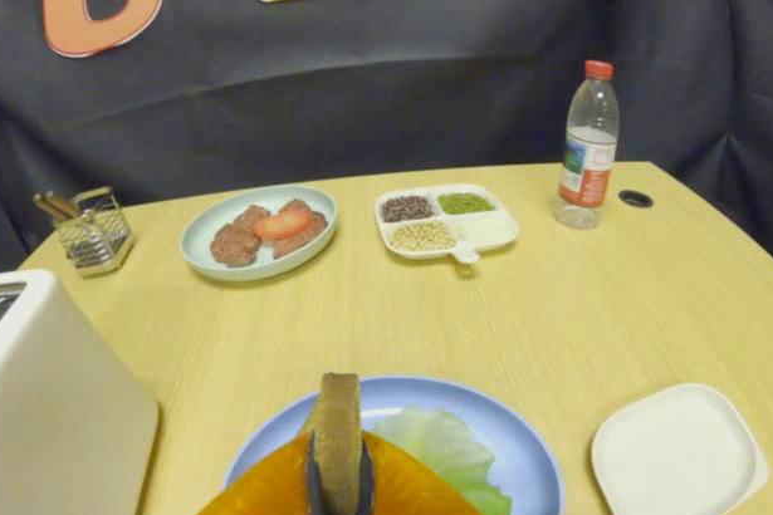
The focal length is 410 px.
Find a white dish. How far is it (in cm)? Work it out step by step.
Position in the image: (274, 196)
Opposite edges: (182, 254), (336, 212)
Span in pixels = √((336 − 182)² + (254 − 212)²) = 160 px
True span ≈ 20.8 cm
Depth = focal length × true span ÷ span in pixels = 410 × 20.8 ÷ 160 = 53.3 cm
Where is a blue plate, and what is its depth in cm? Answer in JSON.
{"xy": [526, 472], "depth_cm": 20.4}
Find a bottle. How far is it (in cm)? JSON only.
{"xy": [592, 114], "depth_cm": 37.0}
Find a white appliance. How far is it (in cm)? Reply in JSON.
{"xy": [57, 450], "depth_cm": 14.7}
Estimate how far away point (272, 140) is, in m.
0.723
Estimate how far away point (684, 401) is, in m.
0.219
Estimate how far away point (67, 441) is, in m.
0.158
